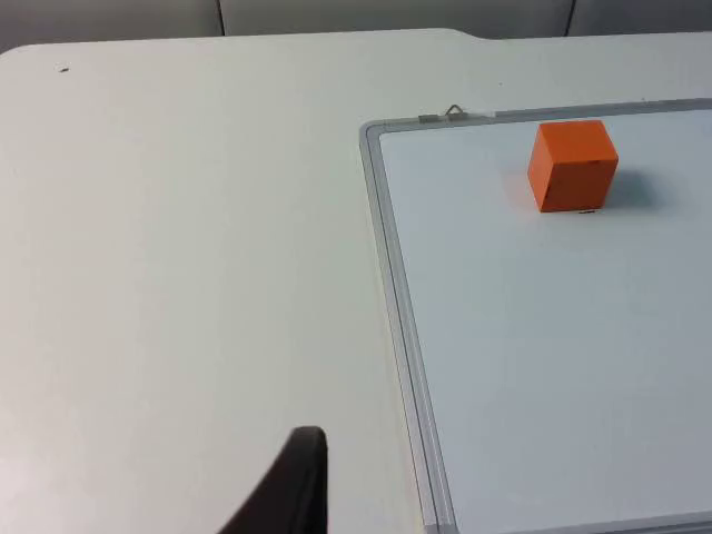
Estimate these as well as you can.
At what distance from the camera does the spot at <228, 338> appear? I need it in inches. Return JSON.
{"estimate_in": 18}
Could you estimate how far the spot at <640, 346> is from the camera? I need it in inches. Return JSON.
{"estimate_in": 18}
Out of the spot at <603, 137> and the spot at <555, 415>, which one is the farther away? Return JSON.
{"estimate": "spot at <603, 137>"}
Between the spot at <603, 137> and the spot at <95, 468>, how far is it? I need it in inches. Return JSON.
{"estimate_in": 16}
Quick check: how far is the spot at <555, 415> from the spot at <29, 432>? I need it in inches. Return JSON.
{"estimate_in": 13}
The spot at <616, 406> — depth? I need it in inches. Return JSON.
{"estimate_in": 17}
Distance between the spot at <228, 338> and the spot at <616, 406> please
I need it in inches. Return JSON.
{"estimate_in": 10}
